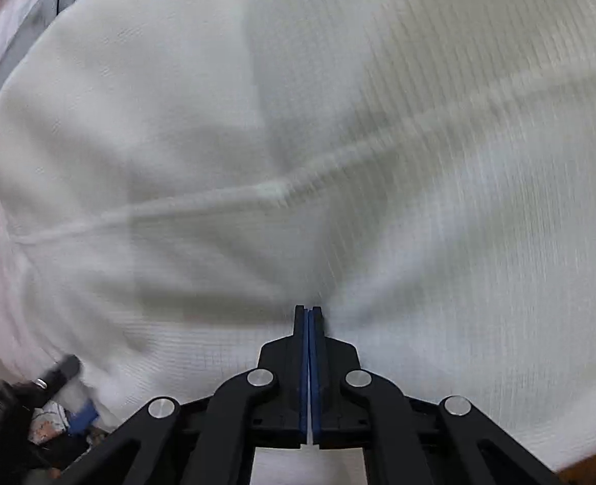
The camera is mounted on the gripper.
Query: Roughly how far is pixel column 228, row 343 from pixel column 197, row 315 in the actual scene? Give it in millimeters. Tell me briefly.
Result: approx 23 millimetres
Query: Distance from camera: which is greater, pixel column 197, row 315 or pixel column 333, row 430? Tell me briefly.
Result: It's pixel column 197, row 315.
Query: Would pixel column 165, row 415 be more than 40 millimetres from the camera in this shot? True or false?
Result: True.
